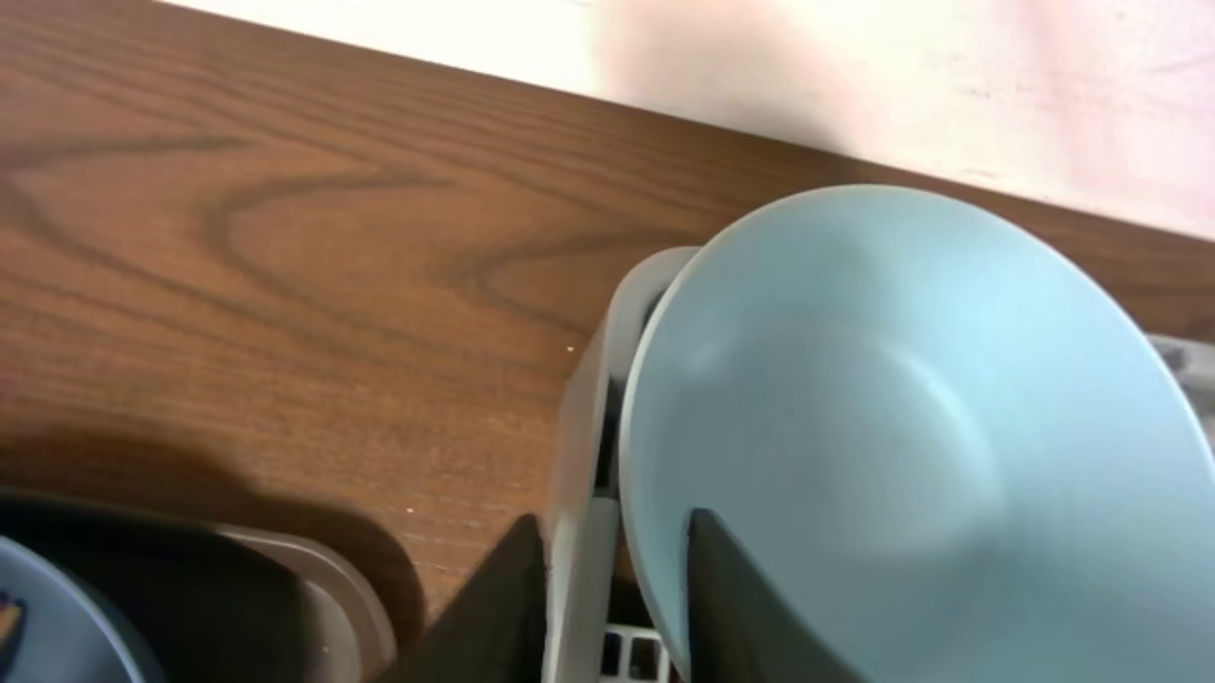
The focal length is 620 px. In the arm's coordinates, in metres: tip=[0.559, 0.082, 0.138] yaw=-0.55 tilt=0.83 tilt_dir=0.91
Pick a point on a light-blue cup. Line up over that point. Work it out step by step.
Light-blue cup: at (904, 399)
Going straight down, the gripper lands at: (576, 573)
Offset right in the image ≈ 0.070 m
Offset up in the image ≈ 0.036 m
Image right, in the arm's axes = (cos(yaw), sin(yaw)) = (cos(-0.55), sin(-0.55)) = (0.853, -0.523)
Image up, in the arm's axes = (-sin(yaw), cos(yaw)) = (0.523, 0.853)
Move = offset right × image right + offset up × image up = 0.070 × (0.853, -0.523) + 0.036 × (0.523, 0.853) = (0.079, -0.006) m
Target = tip + move = (0.559, 0.082) + (0.079, -0.006) = (0.638, 0.076) m
Distance to move = √(0.079² + (-0.006)²) = 0.079 m
Lined up to begin with (within 0.02 m)? 0.079 ≥ 0.02, so no
